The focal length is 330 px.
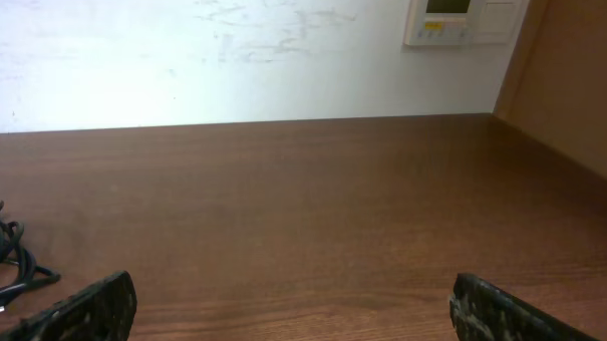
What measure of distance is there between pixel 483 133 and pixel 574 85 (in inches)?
6.18

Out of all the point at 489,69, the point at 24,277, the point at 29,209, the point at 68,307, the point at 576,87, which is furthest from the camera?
the point at 489,69

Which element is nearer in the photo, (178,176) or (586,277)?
(586,277)

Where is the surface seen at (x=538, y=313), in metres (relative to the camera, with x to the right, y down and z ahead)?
(0.049, 0.030, 0.069)

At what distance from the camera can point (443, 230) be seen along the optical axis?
38.7 cm

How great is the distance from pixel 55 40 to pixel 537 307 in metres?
0.71

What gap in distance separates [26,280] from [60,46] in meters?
0.39

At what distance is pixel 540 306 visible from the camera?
0.30 metres

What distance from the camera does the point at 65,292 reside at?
286 millimetres

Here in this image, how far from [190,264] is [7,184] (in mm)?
310

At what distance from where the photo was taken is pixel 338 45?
23.31 inches

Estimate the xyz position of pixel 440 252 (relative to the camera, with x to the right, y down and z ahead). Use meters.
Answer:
(0.148, 0.089, 0.356)

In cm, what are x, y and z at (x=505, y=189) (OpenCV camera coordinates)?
(29.0, 2.7, 47.3)

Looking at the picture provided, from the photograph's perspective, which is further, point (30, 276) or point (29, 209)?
point (29, 209)

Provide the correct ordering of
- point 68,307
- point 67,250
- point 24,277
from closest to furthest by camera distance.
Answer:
point 68,307, point 24,277, point 67,250

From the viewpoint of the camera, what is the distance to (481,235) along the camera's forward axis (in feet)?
1.26

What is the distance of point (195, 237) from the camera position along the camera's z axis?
0.35 metres

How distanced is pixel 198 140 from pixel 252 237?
0.854 ft

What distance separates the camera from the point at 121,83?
547mm

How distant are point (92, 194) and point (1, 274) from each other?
0.436 feet

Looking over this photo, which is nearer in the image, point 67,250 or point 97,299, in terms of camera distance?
point 97,299

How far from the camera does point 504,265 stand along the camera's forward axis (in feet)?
1.13

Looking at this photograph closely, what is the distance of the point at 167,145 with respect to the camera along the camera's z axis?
53.3 centimetres
